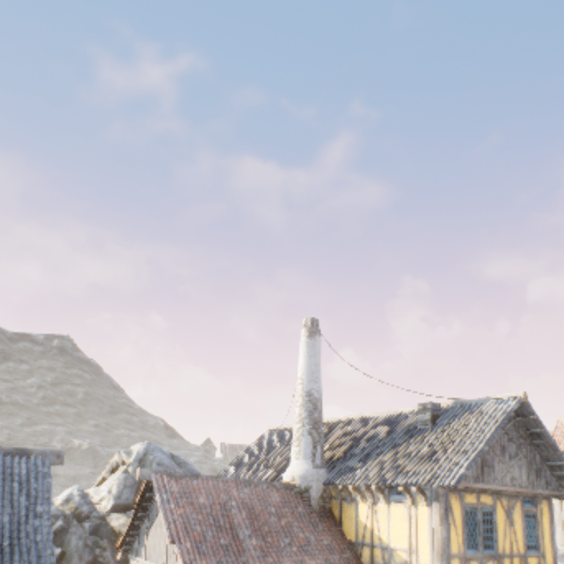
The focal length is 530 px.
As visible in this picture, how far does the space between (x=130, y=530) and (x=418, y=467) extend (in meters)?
9.31

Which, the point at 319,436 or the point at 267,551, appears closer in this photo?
the point at 267,551

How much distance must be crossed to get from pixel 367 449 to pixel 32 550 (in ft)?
39.2

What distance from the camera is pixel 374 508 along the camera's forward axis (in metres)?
16.5

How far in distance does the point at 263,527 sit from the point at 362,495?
11.7 feet

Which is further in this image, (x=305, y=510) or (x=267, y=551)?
(x=305, y=510)

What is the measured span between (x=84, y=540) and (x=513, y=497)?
16.0 metres

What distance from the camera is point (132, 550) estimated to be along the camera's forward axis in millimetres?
15765

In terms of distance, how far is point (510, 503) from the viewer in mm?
16655

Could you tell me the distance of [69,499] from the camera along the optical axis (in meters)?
21.3

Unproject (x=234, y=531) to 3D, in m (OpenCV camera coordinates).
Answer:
(-1.43, 7.65, 14.75)

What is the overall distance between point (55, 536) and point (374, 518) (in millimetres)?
12913

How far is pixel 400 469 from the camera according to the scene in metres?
16.1

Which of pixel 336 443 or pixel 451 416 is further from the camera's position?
pixel 336 443

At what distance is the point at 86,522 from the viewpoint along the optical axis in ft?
66.6

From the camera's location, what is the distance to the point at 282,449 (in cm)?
2317

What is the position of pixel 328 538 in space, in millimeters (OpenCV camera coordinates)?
(1528, 8639, 16497)

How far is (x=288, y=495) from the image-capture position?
17.5 m

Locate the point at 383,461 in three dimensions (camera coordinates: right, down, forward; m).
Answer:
(3.37, 6.18, 17.30)

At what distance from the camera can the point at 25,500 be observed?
11.2 meters

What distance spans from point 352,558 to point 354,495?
2037 millimetres

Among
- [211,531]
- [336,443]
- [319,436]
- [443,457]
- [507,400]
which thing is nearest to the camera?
[211,531]

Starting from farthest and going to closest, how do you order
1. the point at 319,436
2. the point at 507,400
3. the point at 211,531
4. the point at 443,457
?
1. the point at 319,436
2. the point at 507,400
3. the point at 443,457
4. the point at 211,531
